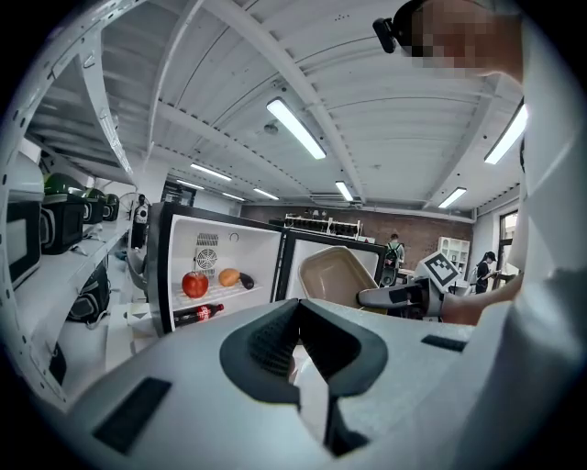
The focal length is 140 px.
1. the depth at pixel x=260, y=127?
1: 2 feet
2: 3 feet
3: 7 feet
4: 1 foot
3: 7 feet
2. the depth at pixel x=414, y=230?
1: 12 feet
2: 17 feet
1: 12 feet
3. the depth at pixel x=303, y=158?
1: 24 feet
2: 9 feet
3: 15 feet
2: 9 feet
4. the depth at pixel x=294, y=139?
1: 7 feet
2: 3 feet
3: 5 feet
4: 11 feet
1: 7 feet
